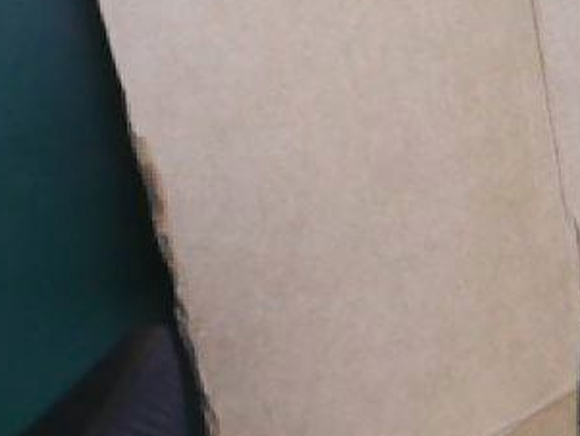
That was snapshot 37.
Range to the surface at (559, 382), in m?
0.227 meters

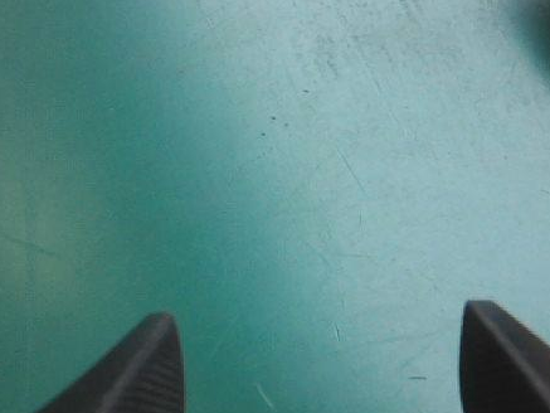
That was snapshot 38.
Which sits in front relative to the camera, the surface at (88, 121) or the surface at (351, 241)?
the surface at (351, 241)

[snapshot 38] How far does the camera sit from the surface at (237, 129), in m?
0.422 meters

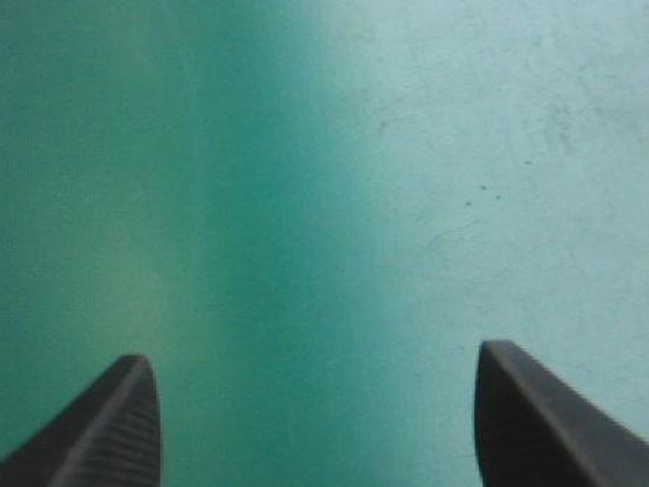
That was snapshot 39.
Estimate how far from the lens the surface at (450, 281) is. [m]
0.382 meters

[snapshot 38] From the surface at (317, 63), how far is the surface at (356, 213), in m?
0.115 meters

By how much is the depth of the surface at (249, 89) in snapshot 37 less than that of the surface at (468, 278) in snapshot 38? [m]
0.160 meters

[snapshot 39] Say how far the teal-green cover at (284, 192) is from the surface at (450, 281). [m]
0.117 meters

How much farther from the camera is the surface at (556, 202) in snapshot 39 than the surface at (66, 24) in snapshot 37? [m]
0.204 meters

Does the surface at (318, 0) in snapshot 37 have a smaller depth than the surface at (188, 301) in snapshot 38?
yes

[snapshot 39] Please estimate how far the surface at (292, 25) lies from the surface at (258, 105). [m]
0.076 meters

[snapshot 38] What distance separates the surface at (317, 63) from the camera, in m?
0.429 meters

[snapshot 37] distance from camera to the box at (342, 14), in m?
0.203 meters

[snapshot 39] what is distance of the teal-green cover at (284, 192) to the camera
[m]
0.433 meters

